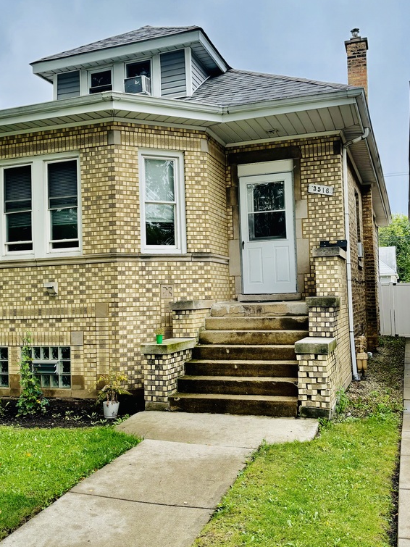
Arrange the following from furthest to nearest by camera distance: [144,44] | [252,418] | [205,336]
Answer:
[144,44] → [205,336] → [252,418]

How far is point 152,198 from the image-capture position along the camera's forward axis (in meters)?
8.56

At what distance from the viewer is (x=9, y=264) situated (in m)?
8.71

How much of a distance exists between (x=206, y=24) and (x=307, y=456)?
6858 centimetres

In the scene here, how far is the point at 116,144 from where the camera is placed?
815cm

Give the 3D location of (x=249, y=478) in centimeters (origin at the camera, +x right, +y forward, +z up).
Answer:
(37, 464, -173)

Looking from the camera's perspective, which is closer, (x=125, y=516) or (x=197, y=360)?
(x=125, y=516)

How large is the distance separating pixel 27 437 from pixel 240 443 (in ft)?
8.35

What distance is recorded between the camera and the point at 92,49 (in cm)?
1208

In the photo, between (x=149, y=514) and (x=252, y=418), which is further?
(x=252, y=418)

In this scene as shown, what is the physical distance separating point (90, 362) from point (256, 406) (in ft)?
9.05

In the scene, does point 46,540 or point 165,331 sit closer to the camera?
point 46,540

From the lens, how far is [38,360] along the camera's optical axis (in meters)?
8.52

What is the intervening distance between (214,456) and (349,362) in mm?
4749

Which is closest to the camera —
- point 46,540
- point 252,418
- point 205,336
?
point 46,540

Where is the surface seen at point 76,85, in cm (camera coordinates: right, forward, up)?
(-300, 1254, 440)

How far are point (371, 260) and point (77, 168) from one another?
338 inches

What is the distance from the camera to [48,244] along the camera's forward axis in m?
8.61

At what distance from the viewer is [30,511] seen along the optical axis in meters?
4.03

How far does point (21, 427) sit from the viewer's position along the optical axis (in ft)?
23.3

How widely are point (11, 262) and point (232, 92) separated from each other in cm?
493

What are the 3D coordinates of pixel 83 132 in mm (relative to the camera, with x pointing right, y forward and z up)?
(-1879, 8330, 2177)

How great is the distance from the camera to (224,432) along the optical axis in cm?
597
